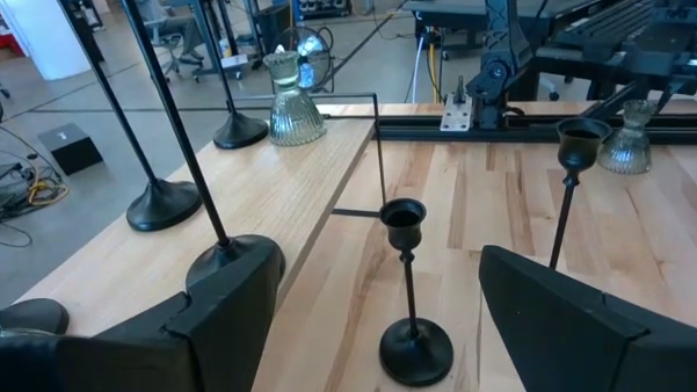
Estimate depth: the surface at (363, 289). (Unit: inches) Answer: Approx. 16.6 inches
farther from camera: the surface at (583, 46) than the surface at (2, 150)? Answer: No
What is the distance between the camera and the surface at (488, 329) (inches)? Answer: Approx. 14.2 inches
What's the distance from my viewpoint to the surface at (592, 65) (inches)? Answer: Approx. 30.5 inches
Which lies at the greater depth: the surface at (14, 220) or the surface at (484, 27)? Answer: The surface at (14, 220)
